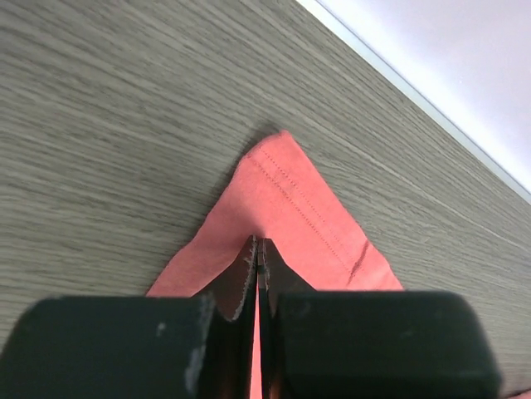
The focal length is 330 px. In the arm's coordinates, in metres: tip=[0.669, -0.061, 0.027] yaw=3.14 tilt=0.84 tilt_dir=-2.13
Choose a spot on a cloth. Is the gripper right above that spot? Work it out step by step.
Cloth: at (277, 199)
Spot straight below the gripper: (253, 238)
Offset right in the picture ≈ 0.012 m
Offset up in the picture ≈ 0.018 m
Picture right, in the arm's axes = (cos(yaw), sin(yaw)) = (cos(3.14), sin(3.14)) = (-1.000, 0.002)
Picture up, in the arm's axes = (-sin(yaw), cos(yaw)) = (-0.002, -1.000)
Move = offset right × picture right + offset up × picture up = 0.012 × (-1.000, 0.002) + 0.018 × (-0.002, -1.000) = (-0.012, -0.018) m
New position = tip + move = (0.669, -0.061) + (-0.012, -0.018) = (0.657, -0.079) m
Length of the move = √((-0.012)² + (-0.018)²) = 0.022 m
Lined up (within 0.02 m)? 0.022 ≥ 0.02, so no
